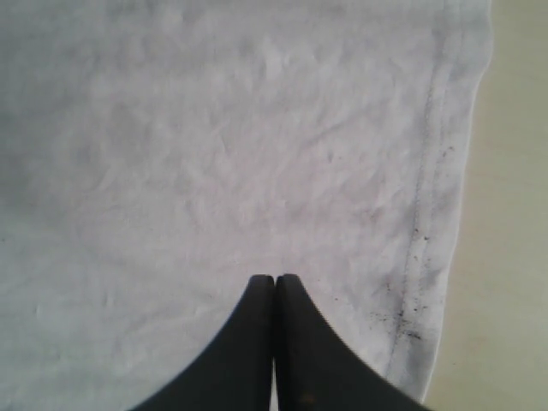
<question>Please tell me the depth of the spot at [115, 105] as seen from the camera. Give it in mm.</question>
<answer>About 198 mm from the camera.</answer>
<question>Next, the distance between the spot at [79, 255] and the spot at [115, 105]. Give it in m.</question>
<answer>0.075 m</answer>
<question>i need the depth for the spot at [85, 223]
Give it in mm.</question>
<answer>It's about 205 mm away.</answer>
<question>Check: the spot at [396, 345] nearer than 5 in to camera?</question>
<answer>no</answer>
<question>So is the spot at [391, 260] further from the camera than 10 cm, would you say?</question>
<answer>yes</answer>
